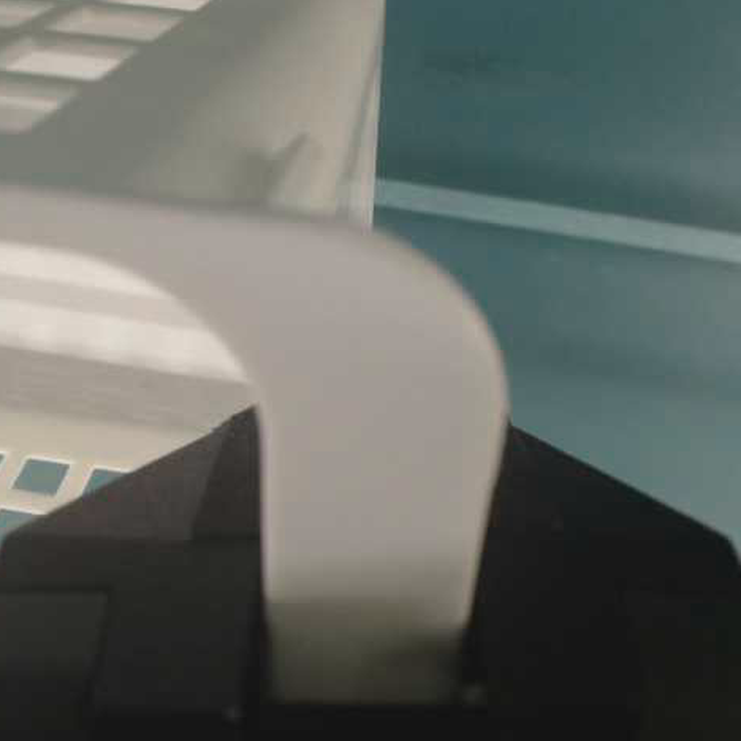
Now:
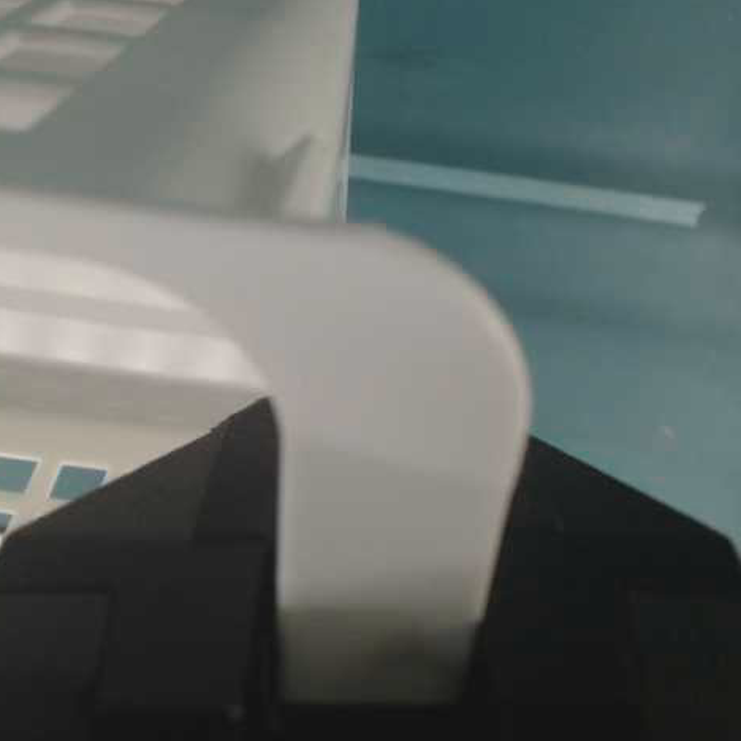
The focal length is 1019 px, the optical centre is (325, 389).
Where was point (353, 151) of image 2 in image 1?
[402, 175]
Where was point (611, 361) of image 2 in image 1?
[709, 430]
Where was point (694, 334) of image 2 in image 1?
out of view
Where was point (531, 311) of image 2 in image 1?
[613, 368]
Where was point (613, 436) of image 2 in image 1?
[706, 514]
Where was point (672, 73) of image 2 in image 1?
out of view
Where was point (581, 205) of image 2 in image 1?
[681, 248]
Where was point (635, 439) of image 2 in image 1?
[732, 519]
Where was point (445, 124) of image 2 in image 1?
[518, 147]
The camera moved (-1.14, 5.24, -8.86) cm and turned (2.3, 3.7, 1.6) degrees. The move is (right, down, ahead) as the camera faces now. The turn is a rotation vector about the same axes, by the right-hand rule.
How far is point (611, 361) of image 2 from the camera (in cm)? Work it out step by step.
Same point in image 1: (709, 430)
Lens distortion: small
With the camera's turn undone = (709, 430) rotated by (-2.3, -3.7, -1.6) degrees = (638, 460)
Disparity in y = 460 - 361 = 99 px
Pixels from centre = 460 - 389 = 71 px
Depth = (focal length * move down - pixels from centre * move ahead) / disparity = (1019 * 5.24 - 71 * (-8.86)) / 99 = (5339.56 - (-629.06)) / 99 = 5968.62 / 99 = 60.3 cm
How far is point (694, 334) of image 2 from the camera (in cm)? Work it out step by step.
Same point in image 1: out of view, so can't triangulate
Estimated depth: about 58.5 cm
